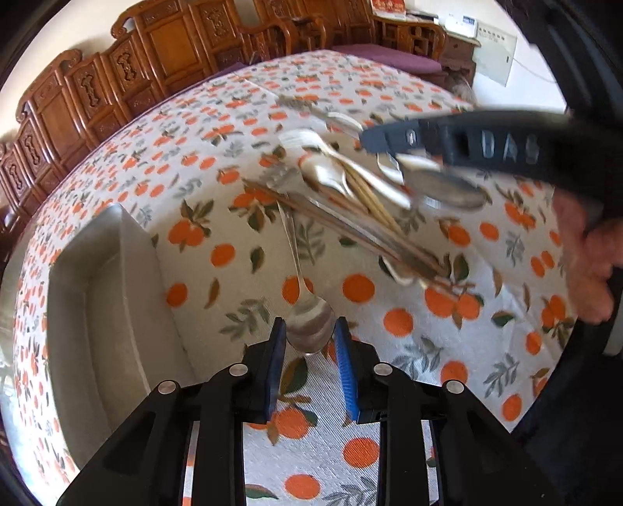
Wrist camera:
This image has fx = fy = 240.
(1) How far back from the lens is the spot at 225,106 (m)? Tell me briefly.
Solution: About 0.323 m.
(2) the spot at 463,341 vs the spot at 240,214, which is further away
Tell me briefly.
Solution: The spot at 240,214 is the farther one.
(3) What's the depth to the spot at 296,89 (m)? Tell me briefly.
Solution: Its depth is about 0.325 m.
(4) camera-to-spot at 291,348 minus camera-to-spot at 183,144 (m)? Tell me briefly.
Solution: Roughly -0.136 m.
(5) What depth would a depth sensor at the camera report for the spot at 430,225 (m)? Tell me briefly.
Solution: The spot at 430,225 sits about 0.173 m away.
